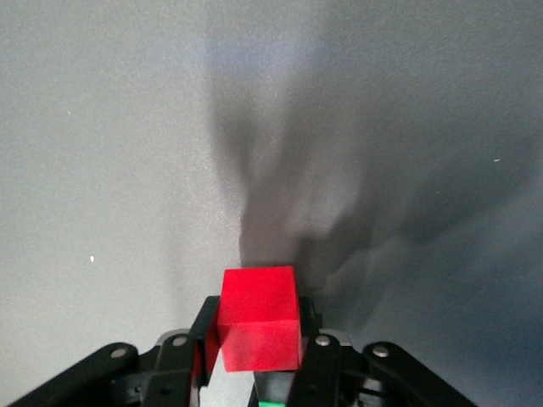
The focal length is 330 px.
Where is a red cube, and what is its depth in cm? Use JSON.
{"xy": [259, 329], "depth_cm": 13.2}
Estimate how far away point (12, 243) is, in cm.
19.1
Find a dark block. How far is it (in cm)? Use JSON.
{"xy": [273, 384], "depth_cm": 16.4}
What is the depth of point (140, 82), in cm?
13.3
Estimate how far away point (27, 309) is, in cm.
22.2
